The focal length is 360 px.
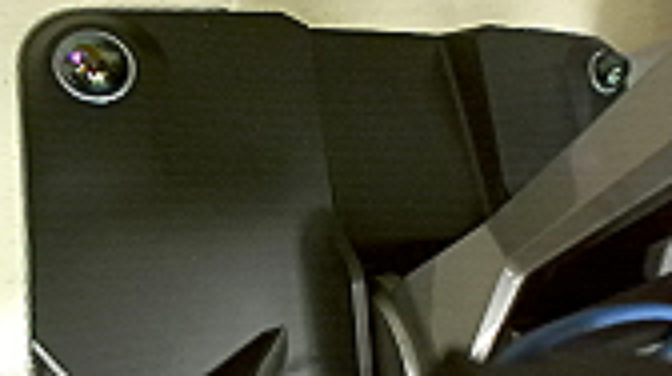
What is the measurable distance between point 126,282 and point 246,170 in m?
0.122

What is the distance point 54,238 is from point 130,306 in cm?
7.2

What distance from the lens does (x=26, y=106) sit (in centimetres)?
26.0

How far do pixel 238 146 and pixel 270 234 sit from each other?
7.8cm

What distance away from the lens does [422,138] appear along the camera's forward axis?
1.333 ft

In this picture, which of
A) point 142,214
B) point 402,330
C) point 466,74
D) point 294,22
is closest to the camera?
point 402,330

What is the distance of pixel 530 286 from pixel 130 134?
290 mm

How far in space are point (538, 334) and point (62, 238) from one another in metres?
0.304

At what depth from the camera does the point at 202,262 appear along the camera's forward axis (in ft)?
0.933

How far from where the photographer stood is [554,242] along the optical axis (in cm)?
18.0

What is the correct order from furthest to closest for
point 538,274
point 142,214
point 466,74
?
point 466,74
point 142,214
point 538,274

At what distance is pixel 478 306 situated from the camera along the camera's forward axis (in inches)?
7.96

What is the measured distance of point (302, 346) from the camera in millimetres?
289

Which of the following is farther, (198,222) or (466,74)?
(466,74)

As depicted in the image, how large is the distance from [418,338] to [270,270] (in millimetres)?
124

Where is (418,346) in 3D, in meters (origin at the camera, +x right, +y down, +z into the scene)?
(0.054, 0.103, 0.237)

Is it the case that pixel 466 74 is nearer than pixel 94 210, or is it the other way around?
pixel 94 210

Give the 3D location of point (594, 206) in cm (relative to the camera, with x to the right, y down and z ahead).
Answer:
(11.6, 0.8, 16.2)

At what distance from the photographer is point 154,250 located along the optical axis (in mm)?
278

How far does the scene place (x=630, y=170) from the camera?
0.151 meters

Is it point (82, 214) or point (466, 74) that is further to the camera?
point (466, 74)

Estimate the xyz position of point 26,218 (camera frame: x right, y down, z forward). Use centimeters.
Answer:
(-22.0, 2.1, 25.7)

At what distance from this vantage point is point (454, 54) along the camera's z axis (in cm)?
43.3
